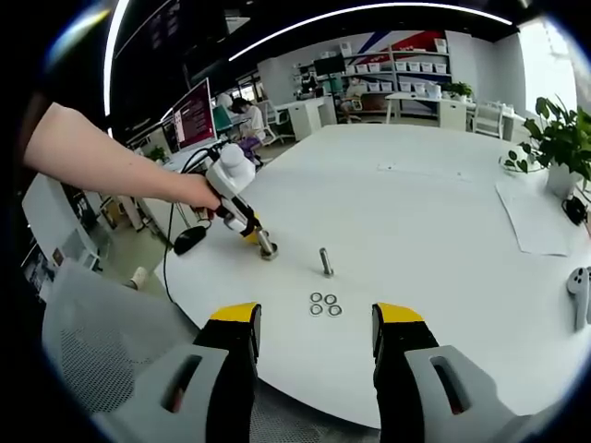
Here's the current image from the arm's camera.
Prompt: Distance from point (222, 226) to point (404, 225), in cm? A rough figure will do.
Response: 45 centimeters

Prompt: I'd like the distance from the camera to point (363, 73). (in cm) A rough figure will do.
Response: 410 centimeters

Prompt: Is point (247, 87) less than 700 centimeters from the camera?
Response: Yes

